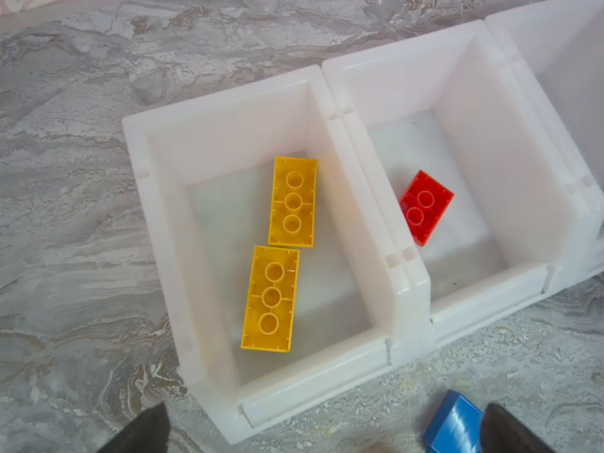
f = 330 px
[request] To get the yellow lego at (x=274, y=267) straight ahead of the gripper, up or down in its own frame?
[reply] Down.
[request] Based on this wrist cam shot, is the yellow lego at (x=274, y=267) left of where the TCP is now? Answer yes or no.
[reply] Yes.
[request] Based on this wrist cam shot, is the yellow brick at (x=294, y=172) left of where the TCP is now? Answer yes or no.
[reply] Yes.
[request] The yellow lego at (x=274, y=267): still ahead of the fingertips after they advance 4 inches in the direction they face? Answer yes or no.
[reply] Yes.
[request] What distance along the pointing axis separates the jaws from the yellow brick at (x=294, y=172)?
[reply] ~17.5 centimeters.
